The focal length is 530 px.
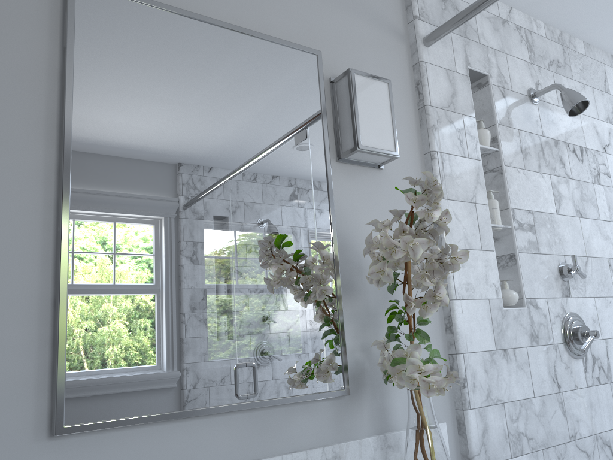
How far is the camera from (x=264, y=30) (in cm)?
150

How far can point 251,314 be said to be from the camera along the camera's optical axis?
1.26 m

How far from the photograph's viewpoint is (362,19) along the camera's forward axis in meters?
1.74

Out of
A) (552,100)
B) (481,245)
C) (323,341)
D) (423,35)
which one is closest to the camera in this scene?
(323,341)

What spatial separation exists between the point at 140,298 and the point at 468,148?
474cm

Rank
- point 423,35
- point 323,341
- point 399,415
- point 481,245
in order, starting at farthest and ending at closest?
point 481,245 → point 423,35 → point 399,415 → point 323,341

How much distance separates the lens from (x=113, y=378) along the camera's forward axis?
1.06 m

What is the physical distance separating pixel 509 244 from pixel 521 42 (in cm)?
228

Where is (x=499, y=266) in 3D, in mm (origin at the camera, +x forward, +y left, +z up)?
(4766, -1733, -325)

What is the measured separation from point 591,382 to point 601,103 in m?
2.79

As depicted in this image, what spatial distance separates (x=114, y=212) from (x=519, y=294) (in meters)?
4.06

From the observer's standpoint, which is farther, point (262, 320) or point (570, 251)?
point (570, 251)

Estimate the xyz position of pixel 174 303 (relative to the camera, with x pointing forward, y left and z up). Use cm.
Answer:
(116, 29, -16)

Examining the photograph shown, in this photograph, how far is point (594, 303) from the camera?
427 centimetres

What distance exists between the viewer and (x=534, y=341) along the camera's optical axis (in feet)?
13.8

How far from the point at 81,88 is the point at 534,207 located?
14.7ft

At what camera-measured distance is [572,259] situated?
14.5ft

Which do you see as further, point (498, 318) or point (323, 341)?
point (498, 318)

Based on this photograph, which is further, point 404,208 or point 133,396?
point 404,208

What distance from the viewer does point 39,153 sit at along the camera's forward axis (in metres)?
1.10

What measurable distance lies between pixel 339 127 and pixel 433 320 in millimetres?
652

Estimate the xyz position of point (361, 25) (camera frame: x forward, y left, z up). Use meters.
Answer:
(1.73, -0.18, 0.67)

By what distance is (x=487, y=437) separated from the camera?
396 centimetres
